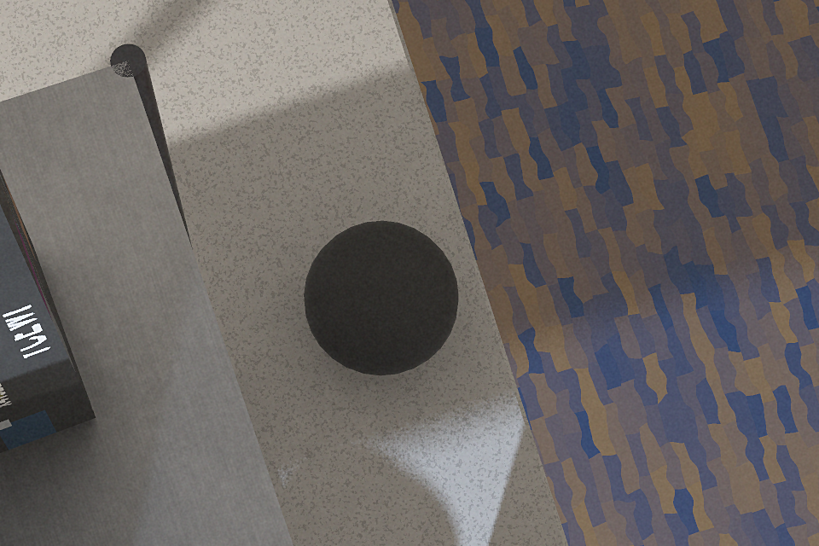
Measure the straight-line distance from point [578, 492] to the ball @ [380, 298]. Close to 3.1 feet.
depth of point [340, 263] Somewhere near 3.9 feet.
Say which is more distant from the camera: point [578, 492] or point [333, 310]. It's point [578, 492].
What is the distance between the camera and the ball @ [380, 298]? Somewhere near 3.9 feet.
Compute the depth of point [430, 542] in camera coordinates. Its depth is about 4.0 feet.
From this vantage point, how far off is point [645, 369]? 7.0 feet.
